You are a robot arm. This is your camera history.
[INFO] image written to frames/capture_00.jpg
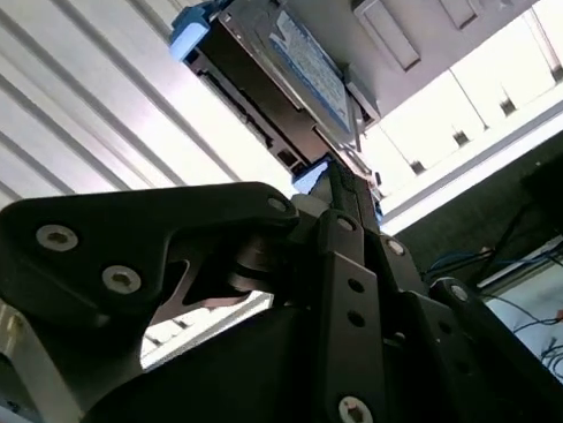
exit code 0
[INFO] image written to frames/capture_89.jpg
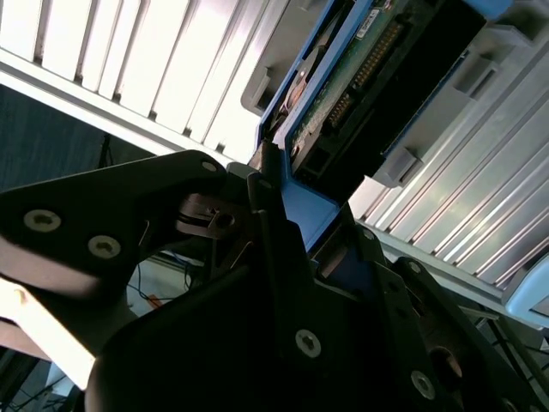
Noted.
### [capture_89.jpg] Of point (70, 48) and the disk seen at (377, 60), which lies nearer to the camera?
The disk seen at (377, 60)

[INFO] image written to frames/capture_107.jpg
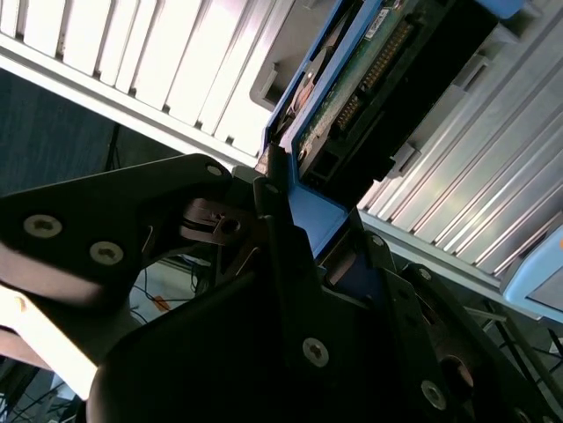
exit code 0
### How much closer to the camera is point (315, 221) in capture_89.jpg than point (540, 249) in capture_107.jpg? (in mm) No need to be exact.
320 millimeters

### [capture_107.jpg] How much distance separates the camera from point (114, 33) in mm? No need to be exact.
354 millimeters

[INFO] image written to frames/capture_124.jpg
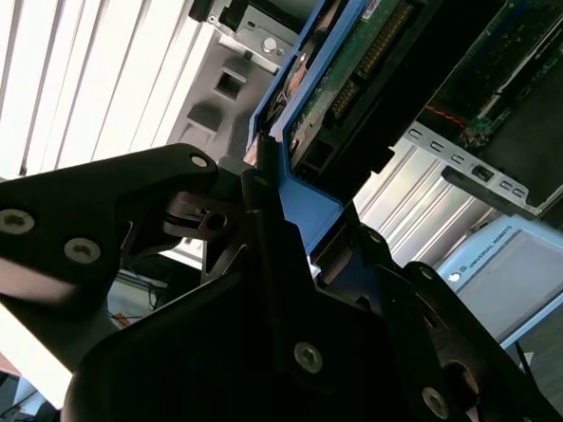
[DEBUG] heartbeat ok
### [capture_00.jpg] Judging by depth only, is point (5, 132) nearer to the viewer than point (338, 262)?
No

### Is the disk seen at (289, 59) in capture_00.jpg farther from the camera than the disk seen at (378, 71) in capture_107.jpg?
Yes

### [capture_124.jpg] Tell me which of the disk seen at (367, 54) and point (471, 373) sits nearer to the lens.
Point (471, 373)

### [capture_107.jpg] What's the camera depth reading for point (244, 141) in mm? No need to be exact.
415 millimeters

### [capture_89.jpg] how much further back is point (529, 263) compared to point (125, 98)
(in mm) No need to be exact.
108 millimeters

